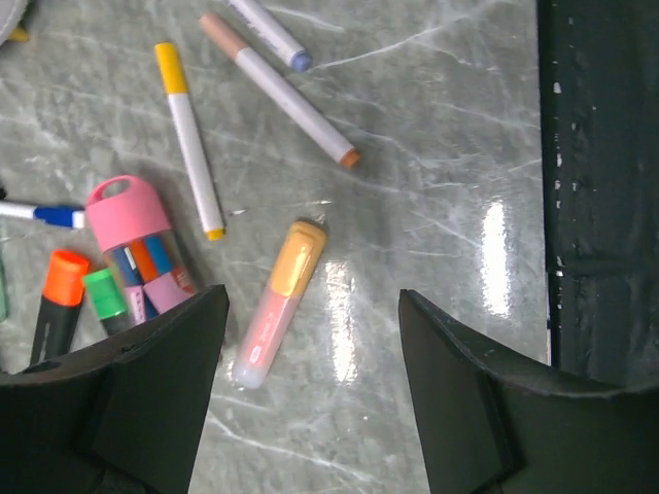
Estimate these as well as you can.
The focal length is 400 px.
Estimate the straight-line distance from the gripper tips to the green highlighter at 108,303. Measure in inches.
7.4 in, roughly.
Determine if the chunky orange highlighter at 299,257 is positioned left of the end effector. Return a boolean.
true
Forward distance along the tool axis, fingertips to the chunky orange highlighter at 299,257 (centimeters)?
7.0 cm.
